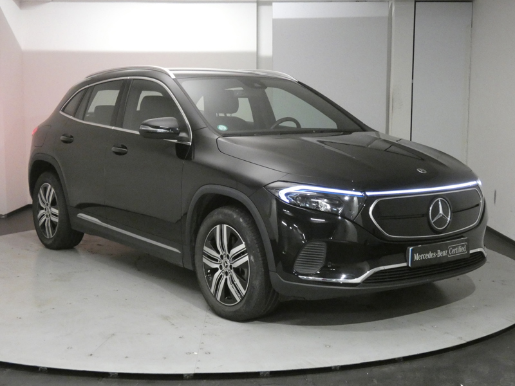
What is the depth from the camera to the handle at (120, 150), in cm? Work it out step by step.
Edges: (111, 150), (127, 150)
Actual size parallel to the image plane ≈ 12.1 cm
Apparent size = 127 - 111 = 16 px
Focal length ≈ 710 px
Depth = focal length × actual size / apparent size = 710 × 12.1 / 16 = 536.9 cm
